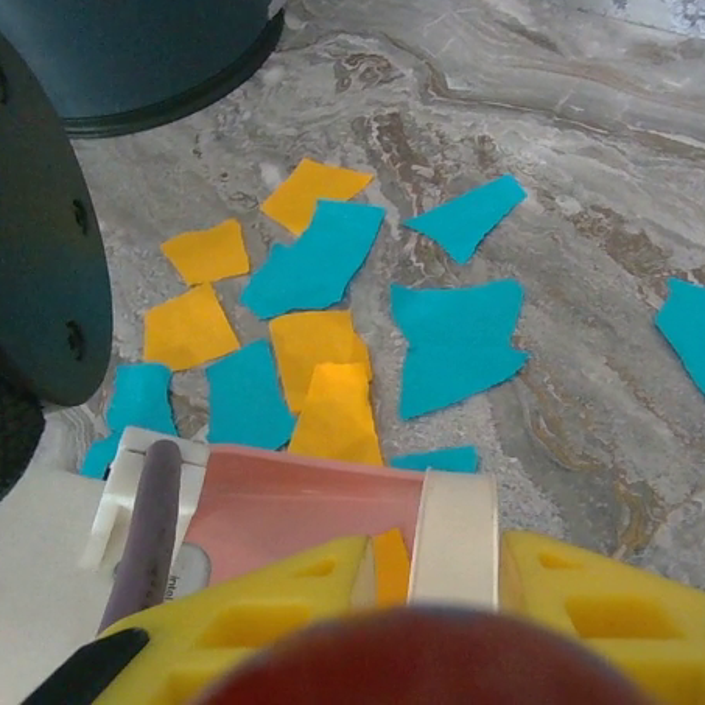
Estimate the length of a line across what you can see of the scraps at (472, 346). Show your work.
Actual size ≈ 5.5 cm
Edges: (405, 352), (512, 344)
Size in the image = √((512 − 405)² + (352 − 344)²) = 107 px
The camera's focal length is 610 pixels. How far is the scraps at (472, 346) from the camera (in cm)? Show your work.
Distance from the camera = focal length × actual size ÷ size in the image = 610 × 5.5 ÷ 107 = 31.4 cm
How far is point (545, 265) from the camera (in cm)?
33.7
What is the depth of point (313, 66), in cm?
45.5
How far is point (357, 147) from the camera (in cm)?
40.2
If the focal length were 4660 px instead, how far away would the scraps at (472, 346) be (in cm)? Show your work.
Distance from the camera = focal length × actual size ÷ size in the image = 4660 × 5.5 ÷ 107 = 239.5 cm
